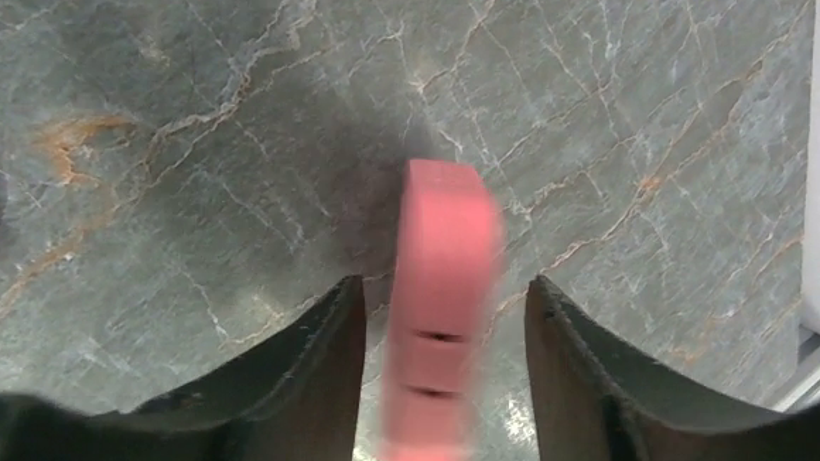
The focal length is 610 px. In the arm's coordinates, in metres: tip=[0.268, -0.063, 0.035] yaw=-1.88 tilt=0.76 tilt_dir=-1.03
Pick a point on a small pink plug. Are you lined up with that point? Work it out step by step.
Small pink plug: pixel (436, 330)
Where the gripper would land if lowered vertically: (445, 287)
Error right in the image ≈ -0.010 m
Error up in the image ≈ -0.003 m
Image right, in the arm's axes = (cos(yaw), sin(yaw)) = (cos(-1.88), sin(-1.88)) = (-0.304, -0.953)
Image up, in the arm's axes = (-sin(yaw), cos(yaw)) = (0.953, -0.304)
Move = error right · image right + error up · image up = -0.010 · (-0.304, -0.953) + (-0.003) · (0.953, -0.304) = (0.000, 0.010) m
Goal = tip + move = (0.268, -0.063) + (0.000, 0.010) = (0.268, -0.053) m
Length of the move = √(0.000² + 0.010²) = 0.010 m
Lined up (within 0.02 m)? 0.010 < 0.02, so yes
